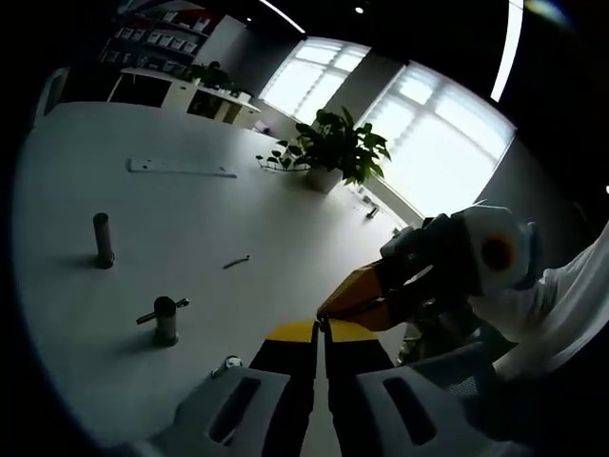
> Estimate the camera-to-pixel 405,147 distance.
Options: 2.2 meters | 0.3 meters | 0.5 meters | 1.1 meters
2.2 meters
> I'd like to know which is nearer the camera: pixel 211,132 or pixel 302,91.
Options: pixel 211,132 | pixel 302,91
pixel 211,132
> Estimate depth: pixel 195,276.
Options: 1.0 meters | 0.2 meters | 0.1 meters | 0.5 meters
0.2 meters
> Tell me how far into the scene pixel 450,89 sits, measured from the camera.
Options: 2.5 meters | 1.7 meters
1.7 meters
